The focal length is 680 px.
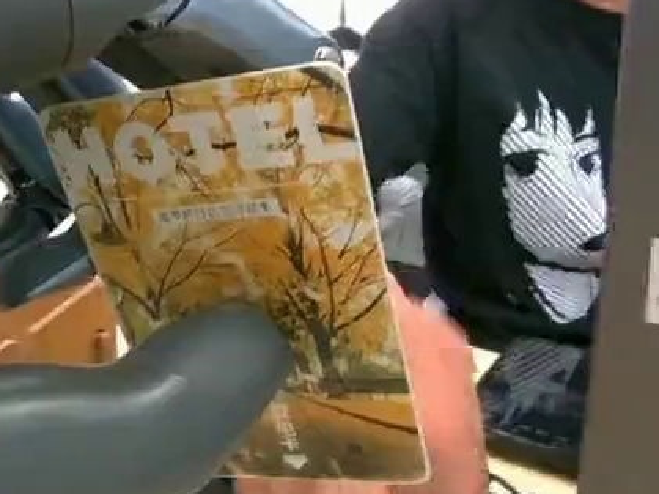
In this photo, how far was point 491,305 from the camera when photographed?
2.238ft

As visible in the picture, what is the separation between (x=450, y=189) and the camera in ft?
2.199

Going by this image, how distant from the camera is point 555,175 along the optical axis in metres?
0.633

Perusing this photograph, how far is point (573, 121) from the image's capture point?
630mm

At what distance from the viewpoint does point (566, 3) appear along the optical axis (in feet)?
2.078

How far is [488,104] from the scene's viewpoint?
0.623 meters

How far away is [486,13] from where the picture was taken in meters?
0.632

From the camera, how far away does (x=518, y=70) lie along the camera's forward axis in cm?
62.3

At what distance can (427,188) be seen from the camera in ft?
2.283
